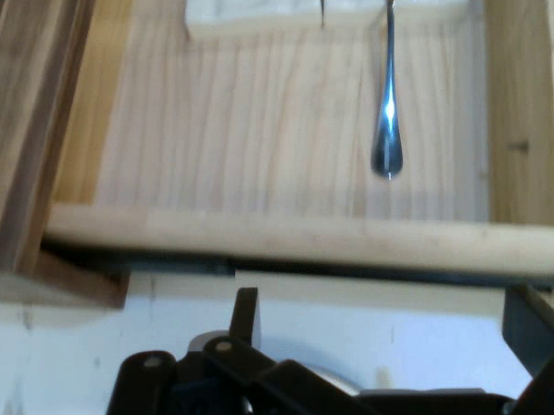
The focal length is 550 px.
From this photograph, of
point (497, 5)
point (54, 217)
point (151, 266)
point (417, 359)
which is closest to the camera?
point (54, 217)

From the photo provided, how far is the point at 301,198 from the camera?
38.7 cm

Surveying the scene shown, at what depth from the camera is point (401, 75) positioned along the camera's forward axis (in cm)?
40.8

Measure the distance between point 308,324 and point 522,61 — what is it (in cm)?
22.0

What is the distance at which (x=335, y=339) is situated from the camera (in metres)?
0.375

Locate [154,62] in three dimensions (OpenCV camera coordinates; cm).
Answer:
(-9.8, -11.6, 44.1)

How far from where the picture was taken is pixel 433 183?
14.91 inches

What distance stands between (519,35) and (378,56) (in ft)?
0.326

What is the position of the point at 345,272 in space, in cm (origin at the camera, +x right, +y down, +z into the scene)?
(3.9, 3.7, 31.5)

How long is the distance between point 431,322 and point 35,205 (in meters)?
0.254

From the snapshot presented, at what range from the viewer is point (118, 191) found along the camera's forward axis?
0.409 m

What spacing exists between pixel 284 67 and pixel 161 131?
4.17 inches

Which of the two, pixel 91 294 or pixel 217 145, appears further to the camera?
pixel 217 145

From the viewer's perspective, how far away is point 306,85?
0.416 meters

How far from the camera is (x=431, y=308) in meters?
0.372

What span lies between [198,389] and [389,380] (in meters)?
0.268

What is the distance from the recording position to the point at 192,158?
0.409m

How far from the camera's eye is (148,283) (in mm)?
410

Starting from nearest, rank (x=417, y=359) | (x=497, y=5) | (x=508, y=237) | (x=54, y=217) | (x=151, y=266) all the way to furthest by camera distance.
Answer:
1. (x=508, y=237)
2. (x=54, y=217)
3. (x=151, y=266)
4. (x=417, y=359)
5. (x=497, y=5)

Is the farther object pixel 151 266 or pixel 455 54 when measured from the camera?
pixel 455 54

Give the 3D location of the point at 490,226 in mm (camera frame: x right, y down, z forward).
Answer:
(106, 9, 276)

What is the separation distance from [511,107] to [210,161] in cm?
20.8
